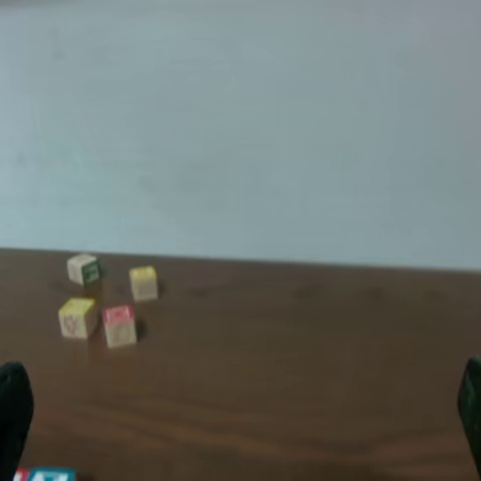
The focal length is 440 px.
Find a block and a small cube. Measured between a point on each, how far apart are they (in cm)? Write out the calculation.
Block: pixel (78, 313), depth ≈ 46.1 cm
Small cube: pixel (120, 322), depth ≈ 44.8 cm
Gap in the image plane ≈ 5.0 cm
Depth gap = 46.1 − 44.8 = 1.3 cm
Straight-line distance = √(gap in the image plane² + depth gap²) = √(5.0² + 1.3²) = 5.2 cm
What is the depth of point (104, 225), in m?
0.661
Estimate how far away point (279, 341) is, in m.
0.460
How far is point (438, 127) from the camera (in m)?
0.542
